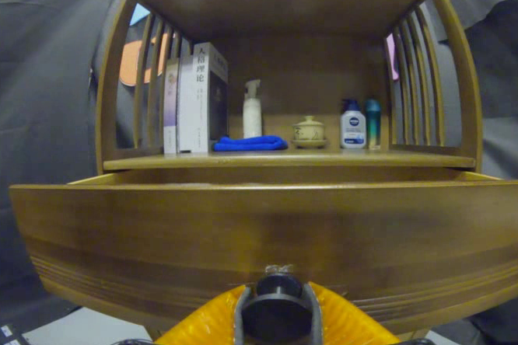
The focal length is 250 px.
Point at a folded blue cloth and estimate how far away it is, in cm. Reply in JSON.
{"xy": [250, 144], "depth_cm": 47.4}
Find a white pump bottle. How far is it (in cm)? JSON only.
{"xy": [252, 110], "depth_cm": 55.8}
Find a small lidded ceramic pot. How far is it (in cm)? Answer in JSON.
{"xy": [309, 130], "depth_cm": 52.9}
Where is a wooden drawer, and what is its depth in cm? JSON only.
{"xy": [286, 236], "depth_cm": 12.9}
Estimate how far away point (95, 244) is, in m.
0.14
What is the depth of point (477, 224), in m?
0.12
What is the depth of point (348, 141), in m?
0.57
